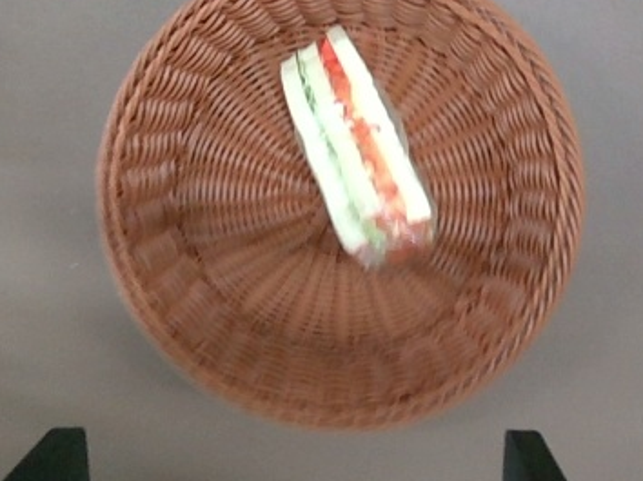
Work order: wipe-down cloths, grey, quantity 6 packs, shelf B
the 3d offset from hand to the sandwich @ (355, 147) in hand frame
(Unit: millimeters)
right 14; up 52; forward 221

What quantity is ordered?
6 packs

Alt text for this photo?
A sandwich with red and green filling lies in a round woven basket on a grey surface.

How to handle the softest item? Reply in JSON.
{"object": "sandwich", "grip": "gentle", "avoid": "squashing the bread and filling"}

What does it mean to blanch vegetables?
Boil briefly, then chill in ice water

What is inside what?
The sandwich is in the woven basket.

